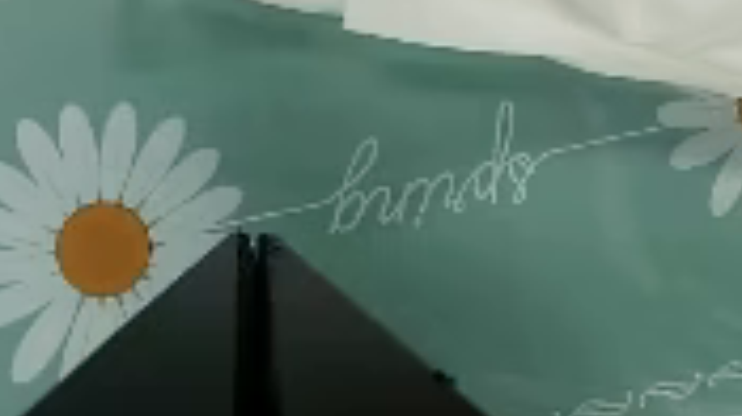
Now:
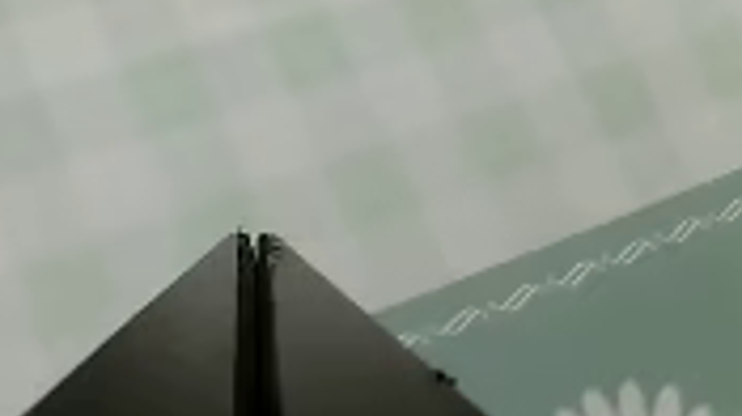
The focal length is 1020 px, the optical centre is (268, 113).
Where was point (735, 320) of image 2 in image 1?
out of view
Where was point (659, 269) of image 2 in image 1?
out of view
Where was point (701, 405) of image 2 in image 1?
out of view
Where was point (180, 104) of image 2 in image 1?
out of view
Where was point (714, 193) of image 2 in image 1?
out of view
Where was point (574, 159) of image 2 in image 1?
out of view
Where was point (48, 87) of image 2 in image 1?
out of view
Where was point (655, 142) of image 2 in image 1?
out of view
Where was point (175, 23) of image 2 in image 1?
out of view
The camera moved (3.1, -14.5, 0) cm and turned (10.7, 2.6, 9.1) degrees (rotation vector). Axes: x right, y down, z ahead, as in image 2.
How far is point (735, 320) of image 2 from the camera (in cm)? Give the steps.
Match in image 1: out of view, so can't triangulate
Estimated depth ≈ 51.7 cm
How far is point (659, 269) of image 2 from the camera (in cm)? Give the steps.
Match in image 1: out of view, so can't triangulate
Estimated depth ≈ 51.8 cm
